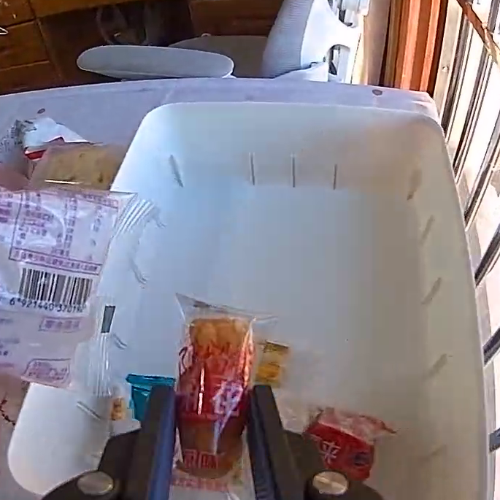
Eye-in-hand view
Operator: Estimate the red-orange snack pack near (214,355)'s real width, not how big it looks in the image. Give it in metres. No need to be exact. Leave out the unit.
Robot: 0.02
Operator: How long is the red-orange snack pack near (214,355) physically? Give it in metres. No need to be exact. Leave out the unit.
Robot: 0.05
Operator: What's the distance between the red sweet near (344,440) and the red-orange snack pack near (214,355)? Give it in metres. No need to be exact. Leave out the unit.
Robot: 0.16
